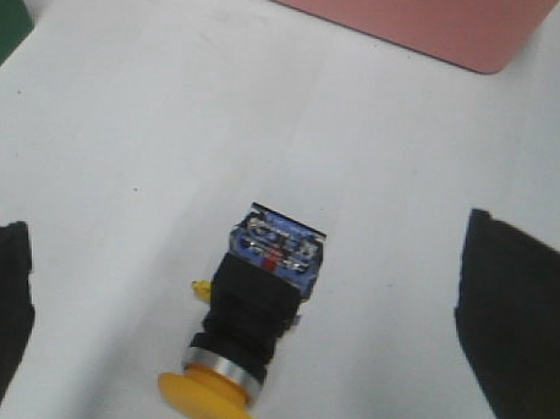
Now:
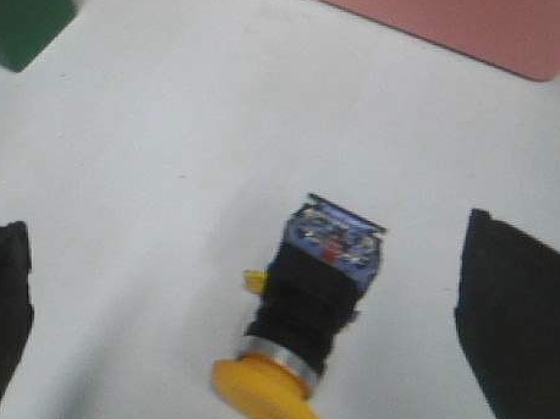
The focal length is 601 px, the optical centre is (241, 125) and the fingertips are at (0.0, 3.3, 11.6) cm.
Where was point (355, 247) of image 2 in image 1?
[295, 254]
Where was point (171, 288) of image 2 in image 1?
[125, 302]
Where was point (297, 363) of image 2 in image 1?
[238, 372]
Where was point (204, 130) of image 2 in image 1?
[158, 141]
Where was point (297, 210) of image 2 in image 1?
[242, 220]
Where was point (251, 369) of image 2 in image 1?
[193, 381]
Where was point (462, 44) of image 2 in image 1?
[413, 41]
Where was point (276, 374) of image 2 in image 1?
[218, 384]
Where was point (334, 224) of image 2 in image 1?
[276, 232]
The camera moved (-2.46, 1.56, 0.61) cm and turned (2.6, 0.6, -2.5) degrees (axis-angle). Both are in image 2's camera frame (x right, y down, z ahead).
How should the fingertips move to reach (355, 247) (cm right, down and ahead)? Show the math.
Same point in image 1: (295, 254)
Lens distortion: small
Without the rotation = (295, 254) rotated by (-2.6, -0.6, 2.5) degrees = (283, 285)
Parallax in x = 283 - 355 = -72 px
Pixels from centre = 283 - 241 = 42 px
Depth = (focal length · move right - pixels from centre · move ahead) / parallax = (601 · (-2.46) - 42 · 0.61) / (-72) = (-1478.46 - 25.62) / (-72) = -1504.08 / (-72) = 20.9 cm
Right of the camera = (x - centre x) · depth / focal length = (355 - 241) · 20.9 / 601 = 4.0 cm
Down from the camera = (y - centre y) · depth / focal length = (247 - 125) · 20.9 / 601 = 4.2 cm
Offset = (right, down, depth) - fingertips = (4.0, 4.2, 20.9) - (0.0, 3.3, 11.6) = (4.0, 0.9, 9.3) cm
If I closed now, would that point be between the fingertips? no
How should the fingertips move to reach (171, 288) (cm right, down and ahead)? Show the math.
Same point in image 1: (125, 302)
Lens distortion: small
Without the rotation = (125, 302) rotated by (-2.6, -0.6, 2.5) degrees = (108, 327)
Parallax in x = 108 - 171 = -63 px
Pixels from centre = 108 - 241 = -133 px
Depth = (focal length · move right - pixels from centre · move ahead) / parallax = (601 · (-2.46) - (-133) · 0.61) / (-63) = (-1478.46 - (-81.13)) / (-63) = -1397.33 / (-63) = 22.2 cm
Right of the camera = (x - centre x) · depth / focal length = (171 - 241) · 22.2 / 601 = -2.6 cm
Down from the camera = (y - centre y) · depth / focal length = (288 - 125) · 22.2 / 601 = 6.0 cm
Offset = (right, down, depth) - fingertips = (-2.6, 6.0, 22.2) - (0.0, 3.3, 11.6) = (-2.6, 2.7, 10.6) cm
If I closed now, would that point be between the fingertips? no
